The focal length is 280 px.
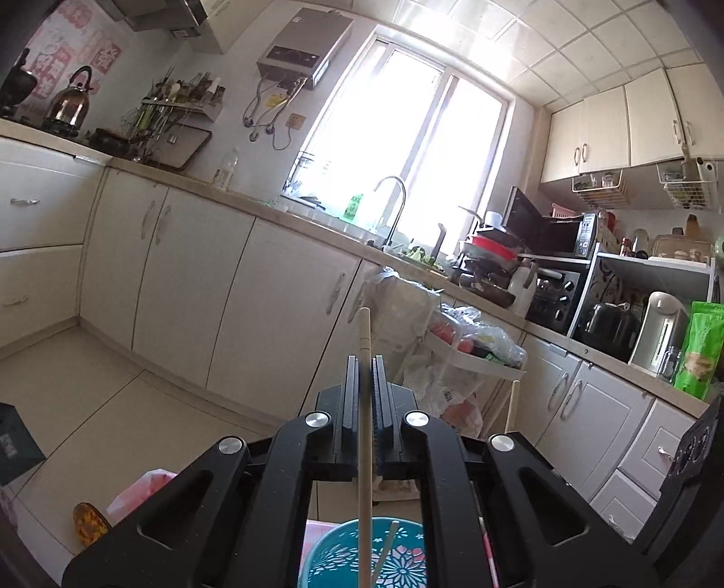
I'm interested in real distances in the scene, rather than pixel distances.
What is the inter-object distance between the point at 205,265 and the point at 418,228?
44.59 inches

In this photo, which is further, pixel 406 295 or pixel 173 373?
pixel 173 373

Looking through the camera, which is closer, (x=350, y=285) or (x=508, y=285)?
(x=350, y=285)

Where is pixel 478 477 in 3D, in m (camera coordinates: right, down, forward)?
(0.034, 0.053, 0.062)

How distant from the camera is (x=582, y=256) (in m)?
0.997

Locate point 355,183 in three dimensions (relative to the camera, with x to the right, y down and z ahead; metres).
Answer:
(-0.026, -0.605, 1.450)

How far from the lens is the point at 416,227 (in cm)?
152.5

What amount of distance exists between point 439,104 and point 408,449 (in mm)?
1924

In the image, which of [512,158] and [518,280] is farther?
[512,158]

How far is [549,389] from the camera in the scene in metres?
0.781

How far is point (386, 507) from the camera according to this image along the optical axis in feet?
2.458

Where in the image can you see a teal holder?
(331, 557)

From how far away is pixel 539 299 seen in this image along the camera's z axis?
1176mm

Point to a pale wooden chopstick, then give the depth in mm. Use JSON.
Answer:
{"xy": [364, 330], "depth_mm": 142}

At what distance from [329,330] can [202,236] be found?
1.763ft

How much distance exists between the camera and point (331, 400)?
9.2 centimetres

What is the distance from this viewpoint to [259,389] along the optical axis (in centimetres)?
92.7

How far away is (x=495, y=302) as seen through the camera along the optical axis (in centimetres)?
101.2

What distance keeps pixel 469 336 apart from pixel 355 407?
0.715 metres
